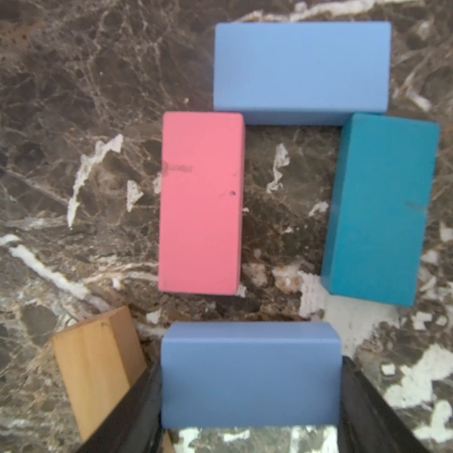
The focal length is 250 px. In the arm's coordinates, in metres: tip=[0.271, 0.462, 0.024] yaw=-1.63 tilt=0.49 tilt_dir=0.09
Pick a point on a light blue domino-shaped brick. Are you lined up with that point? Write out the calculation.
Light blue domino-shaped brick: at (307, 73)
Going straight down, the gripper lands at: (251, 372)
Error right in the image ≈ 0.018 m
Error up in the image ≈ 0.100 m
Image right, in the arm's axes = (cos(yaw), sin(yaw)) = (cos(-1.63), sin(-1.63)) = (-0.059, -0.998)
Image up, in the arm's axes = (-sin(yaw), cos(yaw)) = (0.998, -0.059)
Move = error right × image right + error up × image up = 0.018 × (-0.059, -0.998) + 0.100 × (0.998, -0.059) = (0.099, -0.024) m
Target = tip + move = (0.271, 0.462) + (0.099, -0.024) = (0.370, 0.438) m
Distance to move = √(0.099² + (-0.024)²) = 0.102 m
Lined up (within 0.02 m)? 0.102 ≥ 0.02, so no
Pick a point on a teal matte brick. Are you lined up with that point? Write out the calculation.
Teal matte brick: at (387, 150)
Going straight down, the gripper lands at: (251, 372)
Error right in the image ≈ 0.047 m
Error up in the image ≈ 0.076 m
Image right, in the arm's axes = (cos(yaw), sin(yaw)) = (cos(-1.63), sin(-1.63)) = (-0.059, -0.998)
Image up, in the arm's axes = (-sin(yaw), cos(yaw)) = (0.998, -0.059)
Move = error right × image right + error up × image up = 0.047 × (-0.059, -0.998) + 0.076 × (0.998, -0.059) = (0.073, -0.051) m
Target = tip + move = (0.271, 0.462) + (0.073, -0.051) = (0.344, 0.411) m
Distance to move = √(0.073² + (-0.051)²) = 0.089 m
Lined up (within 0.02 m)? 0.089 ≥ 0.02, so no
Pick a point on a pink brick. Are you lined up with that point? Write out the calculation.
Pink brick: at (204, 139)
Going straight down, the gripper lands at: (251, 372)
Error right in the image ≈ -0.018 m
Error up in the image ≈ 0.079 m
Image right, in the arm's axes = (cos(yaw), sin(yaw)) = (cos(-1.63), sin(-1.63)) = (-0.059, -0.998)
Image up, in the arm's axes = (-sin(yaw), cos(yaw)) = (0.998, -0.059)
Move = error right × image right + error up × image up = -0.018 × (-0.059, -0.998) + 0.079 × (0.998, -0.059) = (0.080, 0.013) m
Target = tip + move = (0.271, 0.462) + (0.080, 0.013) = (0.351, 0.475) m
Distance to move = √(0.080² + 0.013²) = 0.081 m
Lined up (within 0.02 m)? 0.081 ≥ 0.02, so no
